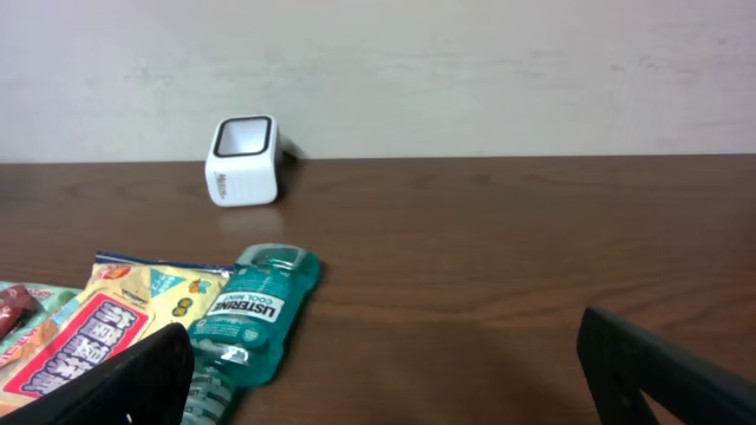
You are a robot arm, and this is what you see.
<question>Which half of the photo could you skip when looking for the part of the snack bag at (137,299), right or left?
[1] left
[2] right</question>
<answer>2</answer>
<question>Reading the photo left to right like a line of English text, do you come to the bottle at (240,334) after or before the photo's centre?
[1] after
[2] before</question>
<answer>2</answer>
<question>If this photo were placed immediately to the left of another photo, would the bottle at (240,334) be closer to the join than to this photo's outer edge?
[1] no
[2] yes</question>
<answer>1</answer>
